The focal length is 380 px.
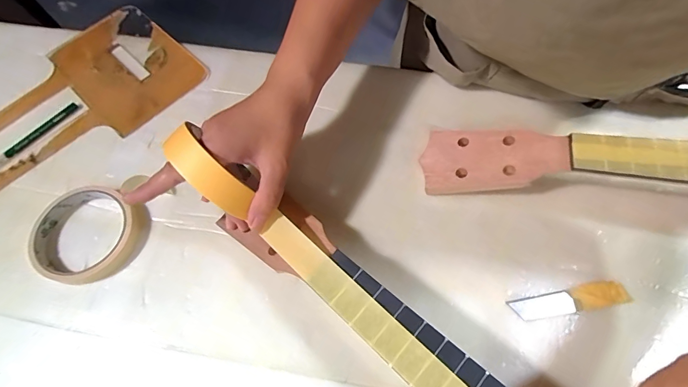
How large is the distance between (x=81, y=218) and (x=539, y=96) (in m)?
0.469

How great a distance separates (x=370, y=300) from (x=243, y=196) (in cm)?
12.4

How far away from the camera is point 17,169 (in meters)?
0.394

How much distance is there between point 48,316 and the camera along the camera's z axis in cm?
33.1

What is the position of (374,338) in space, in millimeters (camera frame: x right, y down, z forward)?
(21, 98, 260)

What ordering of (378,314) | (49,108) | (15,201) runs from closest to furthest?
(378,314), (15,201), (49,108)

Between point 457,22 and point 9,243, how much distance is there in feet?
1.414

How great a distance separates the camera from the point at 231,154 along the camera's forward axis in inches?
11.13

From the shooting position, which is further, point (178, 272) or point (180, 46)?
point (180, 46)

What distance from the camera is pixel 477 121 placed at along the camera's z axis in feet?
1.385

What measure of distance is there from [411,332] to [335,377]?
0.086 meters

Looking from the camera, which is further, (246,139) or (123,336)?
(123,336)

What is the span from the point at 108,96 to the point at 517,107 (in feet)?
1.483

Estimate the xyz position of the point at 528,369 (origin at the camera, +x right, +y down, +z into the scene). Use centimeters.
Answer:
(14.5, 13.9, 30.1)

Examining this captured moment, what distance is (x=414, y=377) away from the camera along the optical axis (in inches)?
9.72

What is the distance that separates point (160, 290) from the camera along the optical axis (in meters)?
0.340

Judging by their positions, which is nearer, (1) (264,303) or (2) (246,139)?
(2) (246,139)

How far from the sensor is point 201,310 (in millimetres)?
331

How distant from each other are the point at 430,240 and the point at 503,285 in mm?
71

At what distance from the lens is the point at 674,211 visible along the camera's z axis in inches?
14.16

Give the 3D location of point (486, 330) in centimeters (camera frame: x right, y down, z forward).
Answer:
(11.7, 11.2, 31.4)

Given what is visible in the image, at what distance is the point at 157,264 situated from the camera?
0.351m

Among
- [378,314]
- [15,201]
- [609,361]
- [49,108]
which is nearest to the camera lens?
[378,314]
